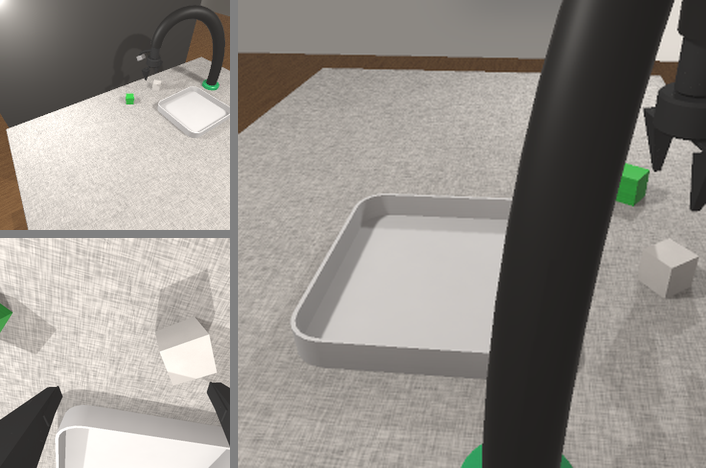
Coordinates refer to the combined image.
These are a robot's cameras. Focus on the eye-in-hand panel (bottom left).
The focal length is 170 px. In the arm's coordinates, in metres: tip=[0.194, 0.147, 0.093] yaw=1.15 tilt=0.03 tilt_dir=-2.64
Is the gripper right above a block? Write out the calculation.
Block: pixel (186, 351)
Spot straight below the gripper: (135, 327)
Offset right in the image: about 0.043 m
Offset up in the image: about -0.006 m
Image right, in the arm's axes = (cos(yaw), sin(yaw)) = (cos(1.15), sin(1.15)) = (0.408, 0.913)
Image up, in the arm's axes = (-sin(yaw), cos(yaw)) = (-0.913, 0.408)
Move = offset right * image right + offset up * image up = 0.043 * (0.408, 0.913) + (-0.006) * (-0.913, 0.408) = (0.023, 0.037) m
Goal = tip + move = (0.194, 0.147) + (0.023, 0.037) = (0.217, 0.184) m
Length of the move = sqrt(0.023^2 + 0.037^2) = 0.044 m
Lined up (within 0.02 m)? 0.044 >= 0.02, so no
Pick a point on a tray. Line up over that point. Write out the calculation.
Tray: pixel (138, 459)
Spot straight below the gripper: (135, 327)
Offset right in the image: about 0.001 m
Offset up in the image: about -0.261 m
Image right, in the arm's axes = (cos(yaw), sin(yaw)) = (cos(1.15), sin(1.15)) = (0.408, 0.913)
Image up, in the arm's axes = (-sin(yaw), cos(yaw)) = (-0.913, 0.408)
Move = offset right * image right + offset up * image up = 0.001 * (0.408, 0.913) + (-0.261) * (-0.913, 0.408) = (0.239, -0.106) m
Goal = tip + move = (0.194, 0.147) + (0.239, -0.106) = (0.433, 0.041) m
Length of the move = sqrt(0.239^2 + (-0.106)^2) = 0.261 m
Already lined up (within 0.02 m)? 0.261 >= 0.02, so no
